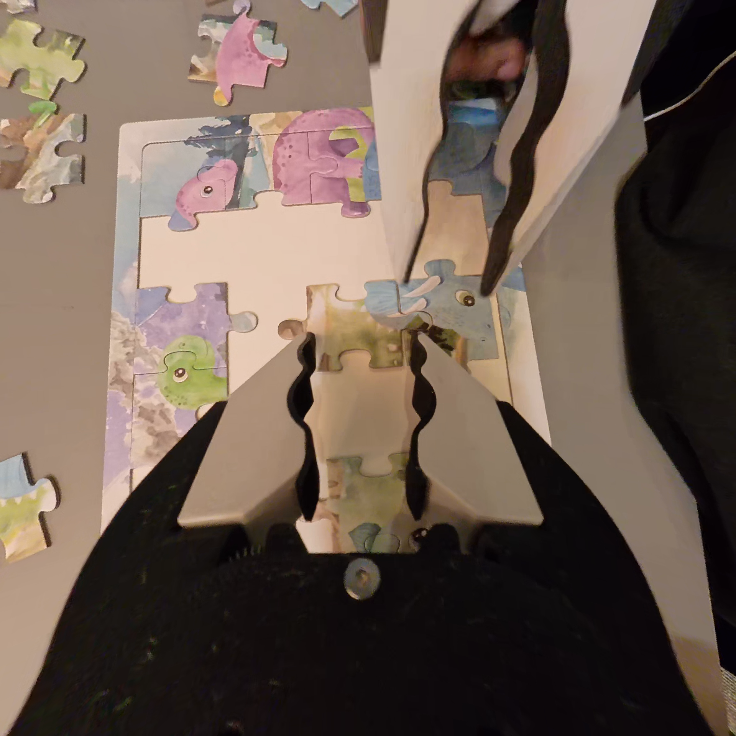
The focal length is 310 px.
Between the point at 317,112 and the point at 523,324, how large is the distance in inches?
6.61

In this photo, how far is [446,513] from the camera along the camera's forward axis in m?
0.07

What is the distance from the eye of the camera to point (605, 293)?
16.3cm

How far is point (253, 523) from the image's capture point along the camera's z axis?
62 millimetres

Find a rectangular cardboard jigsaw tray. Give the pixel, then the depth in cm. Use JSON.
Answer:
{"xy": [127, 247], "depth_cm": 16.7}

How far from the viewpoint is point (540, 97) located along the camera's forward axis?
100 millimetres

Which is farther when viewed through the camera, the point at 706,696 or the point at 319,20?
the point at 319,20

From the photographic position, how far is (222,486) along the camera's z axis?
69mm

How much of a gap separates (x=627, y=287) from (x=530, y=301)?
0.05 metres

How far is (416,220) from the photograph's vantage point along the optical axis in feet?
0.35

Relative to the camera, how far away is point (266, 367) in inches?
4.30

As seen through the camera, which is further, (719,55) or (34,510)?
(719,55)

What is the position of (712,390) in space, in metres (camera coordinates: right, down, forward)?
(0.145, 0.009, 0.130)

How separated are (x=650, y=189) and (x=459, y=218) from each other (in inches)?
3.76

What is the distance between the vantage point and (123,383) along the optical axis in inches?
6.13

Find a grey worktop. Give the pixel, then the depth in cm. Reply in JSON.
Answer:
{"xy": [59, 303], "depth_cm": 16.2}

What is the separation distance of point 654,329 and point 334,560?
0.585 ft

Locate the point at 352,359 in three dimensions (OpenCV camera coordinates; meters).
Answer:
(-0.008, -0.004, 0.157)

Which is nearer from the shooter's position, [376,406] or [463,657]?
[463,657]
